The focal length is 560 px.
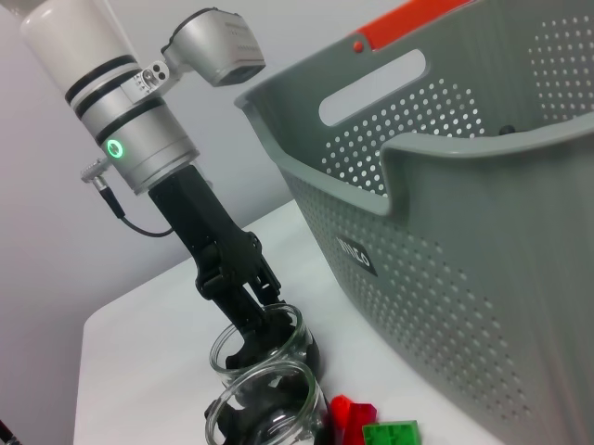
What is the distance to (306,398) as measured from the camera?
0.355 m

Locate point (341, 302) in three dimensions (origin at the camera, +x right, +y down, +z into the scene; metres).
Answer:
(0.034, 0.068, 0.498)

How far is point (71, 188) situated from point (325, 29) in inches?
14.93

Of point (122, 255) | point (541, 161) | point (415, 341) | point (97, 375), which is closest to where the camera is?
point (541, 161)

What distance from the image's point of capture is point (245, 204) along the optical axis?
2.573 feet

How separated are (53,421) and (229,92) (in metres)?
0.541

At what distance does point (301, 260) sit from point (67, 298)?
1.175 ft

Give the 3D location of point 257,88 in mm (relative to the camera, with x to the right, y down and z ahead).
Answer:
(-36, -111, 456)

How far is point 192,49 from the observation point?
1.163 ft

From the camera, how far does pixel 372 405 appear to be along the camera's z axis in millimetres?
356

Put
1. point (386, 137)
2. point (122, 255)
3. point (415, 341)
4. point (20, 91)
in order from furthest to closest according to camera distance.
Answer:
point (122, 255), point (20, 91), point (386, 137), point (415, 341)

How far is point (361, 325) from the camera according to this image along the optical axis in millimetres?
457

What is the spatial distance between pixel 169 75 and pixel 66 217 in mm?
423

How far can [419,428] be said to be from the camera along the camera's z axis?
0.344 meters

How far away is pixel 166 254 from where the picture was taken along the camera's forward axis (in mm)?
776

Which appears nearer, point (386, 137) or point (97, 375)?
point (386, 137)

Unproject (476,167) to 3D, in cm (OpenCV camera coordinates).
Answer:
(5.3, -1.8, 17.2)

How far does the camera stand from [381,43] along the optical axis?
0.489 metres

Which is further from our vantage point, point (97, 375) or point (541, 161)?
point (97, 375)

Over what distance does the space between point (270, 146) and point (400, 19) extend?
18.7 centimetres

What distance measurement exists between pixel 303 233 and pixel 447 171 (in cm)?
47.7

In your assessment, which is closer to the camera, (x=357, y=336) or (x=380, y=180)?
(x=357, y=336)

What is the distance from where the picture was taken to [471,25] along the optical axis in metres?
0.490
